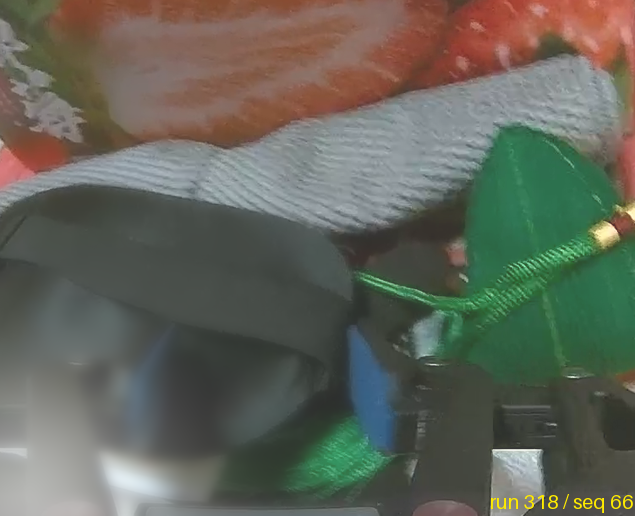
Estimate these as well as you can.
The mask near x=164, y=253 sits 17.8cm from the camera.
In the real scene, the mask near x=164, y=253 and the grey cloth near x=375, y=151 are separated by 7.5cm, point to point.
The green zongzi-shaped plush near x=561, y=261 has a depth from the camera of 14.0cm.
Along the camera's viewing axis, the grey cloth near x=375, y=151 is 20.2cm out.
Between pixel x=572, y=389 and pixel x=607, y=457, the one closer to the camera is pixel x=607, y=457.
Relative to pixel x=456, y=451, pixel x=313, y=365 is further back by 7.7cm.
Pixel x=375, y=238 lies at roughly 20.4cm from the camera.
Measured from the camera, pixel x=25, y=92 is 26.1cm away.
